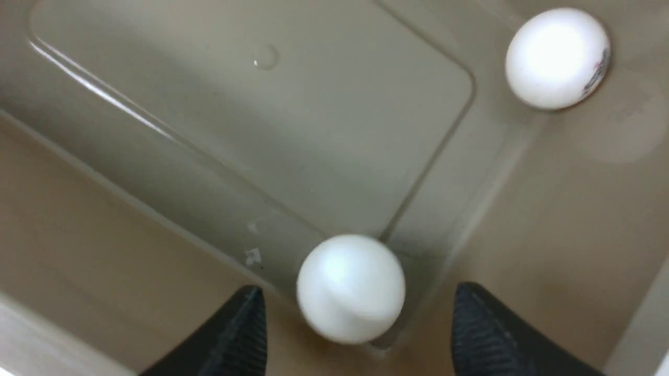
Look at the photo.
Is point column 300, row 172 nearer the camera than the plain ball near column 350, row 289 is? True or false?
False
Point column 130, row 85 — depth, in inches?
Looks like 7.7 inches.
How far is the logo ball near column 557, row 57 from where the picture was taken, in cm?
The logo ball near column 557, row 57 sits about 18.4 centimeters away.
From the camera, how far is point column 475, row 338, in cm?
Close to 10.1 centimeters.
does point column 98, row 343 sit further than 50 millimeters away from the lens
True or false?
True
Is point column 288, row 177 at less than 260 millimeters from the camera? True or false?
True
